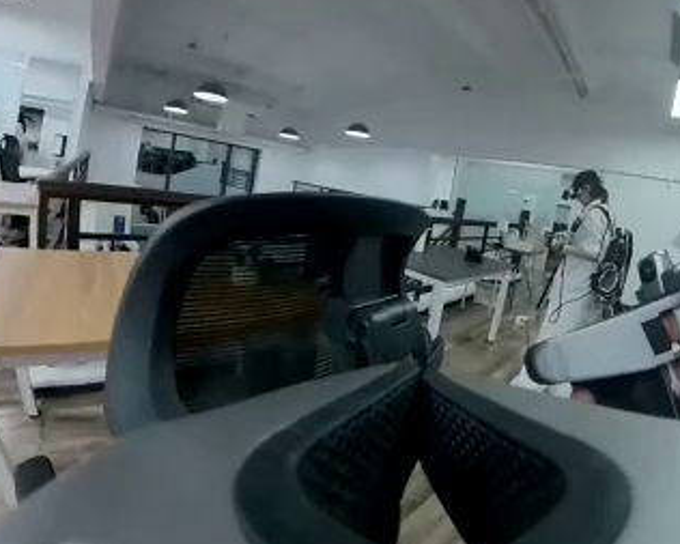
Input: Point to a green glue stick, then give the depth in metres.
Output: I'd need a view that shows the green glue stick, and this one doesn't.
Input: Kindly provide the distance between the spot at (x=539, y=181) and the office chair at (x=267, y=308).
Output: 5.86 metres
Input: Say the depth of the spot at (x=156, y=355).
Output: 0.22 metres
